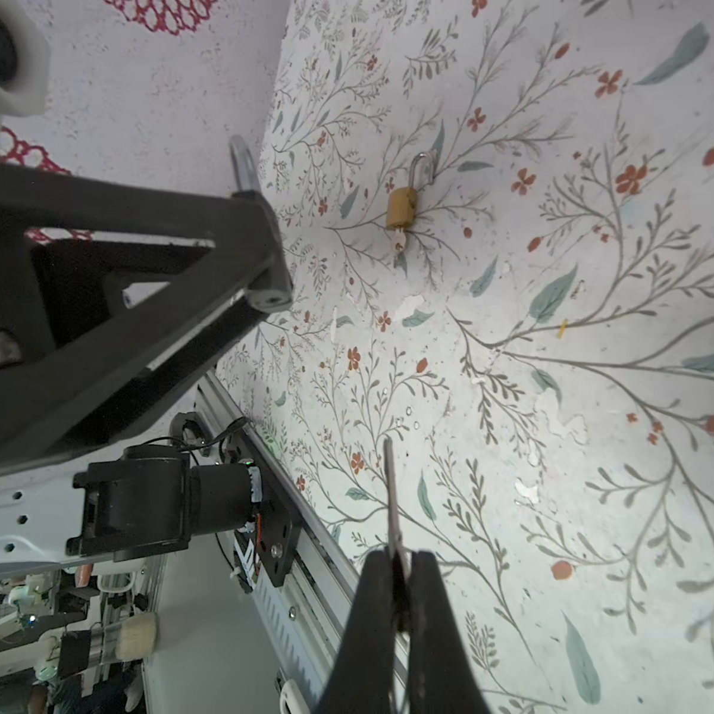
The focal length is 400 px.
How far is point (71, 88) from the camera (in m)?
0.495
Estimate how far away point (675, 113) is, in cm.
16.7
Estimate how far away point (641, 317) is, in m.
0.168
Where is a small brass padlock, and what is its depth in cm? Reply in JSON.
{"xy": [404, 197], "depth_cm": 28.6}
